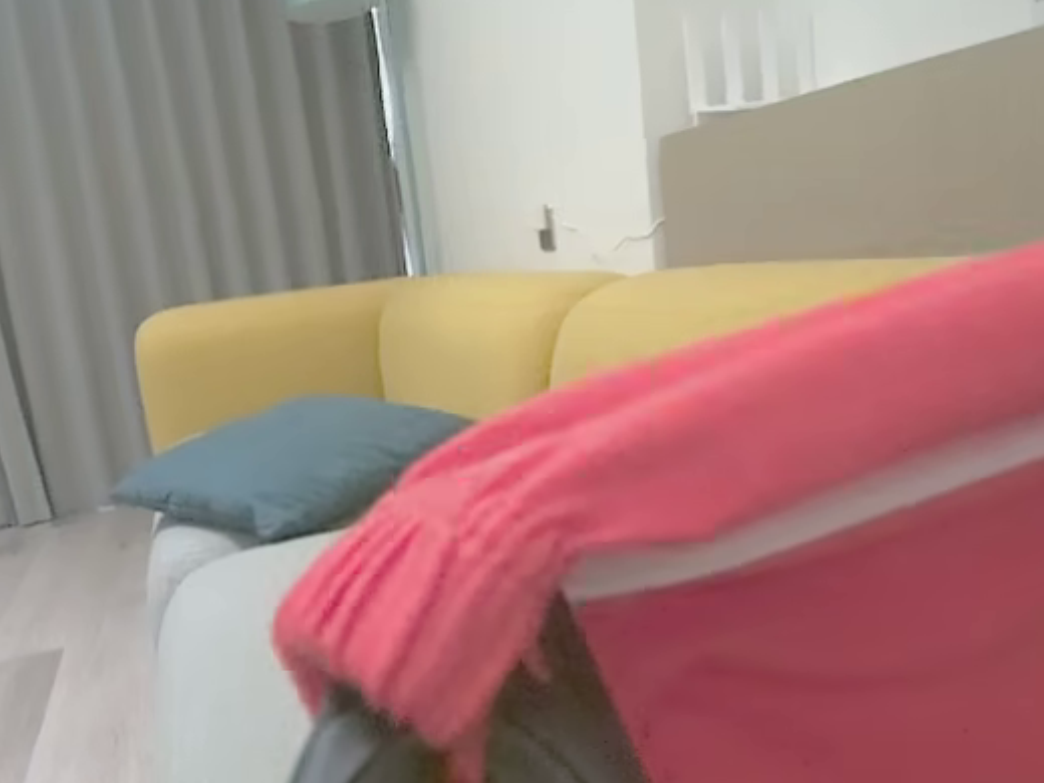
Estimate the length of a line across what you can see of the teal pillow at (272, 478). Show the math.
Physical size ≈ 48.5 cm
Opposite edges: (173, 517), (444, 413)
Size in the image = √((444 - 173)² + (517 - 413)²) = 290 px
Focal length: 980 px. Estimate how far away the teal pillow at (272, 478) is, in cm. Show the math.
Distance from the camera = focal length × physical size / size in the image = 980 × 48.5 / 290 = 163.9 cm
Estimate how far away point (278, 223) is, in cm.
347.8
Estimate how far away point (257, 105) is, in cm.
338.9
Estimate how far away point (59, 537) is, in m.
3.110
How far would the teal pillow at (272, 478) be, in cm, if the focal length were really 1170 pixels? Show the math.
Distance from the camera = focal length × physical size / size in the image = 1170 × 48.5 / 290 = 195.7 cm
